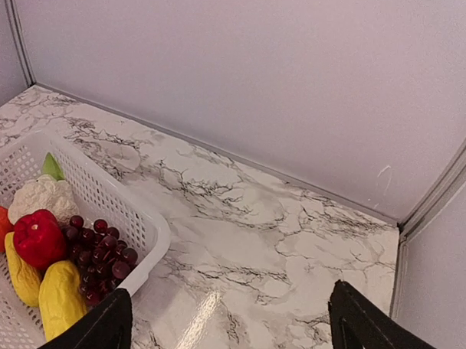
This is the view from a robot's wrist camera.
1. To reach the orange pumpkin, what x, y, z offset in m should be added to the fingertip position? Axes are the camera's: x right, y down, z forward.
[-0.349, 0.034, 0.201]
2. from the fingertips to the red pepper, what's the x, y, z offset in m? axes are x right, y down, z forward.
[-0.228, 0.036, 0.162]
